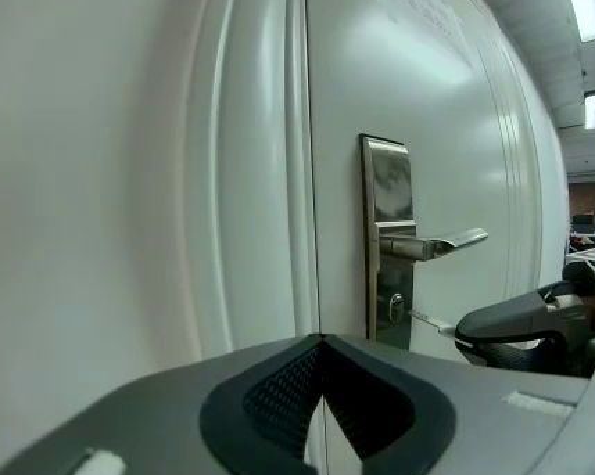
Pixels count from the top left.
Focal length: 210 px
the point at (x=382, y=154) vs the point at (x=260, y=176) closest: The point at (x=260, y=176).
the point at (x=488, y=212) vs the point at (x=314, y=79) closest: The point at (x=314, y=79).
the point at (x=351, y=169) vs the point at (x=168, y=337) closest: The point at (x=168, y=337).
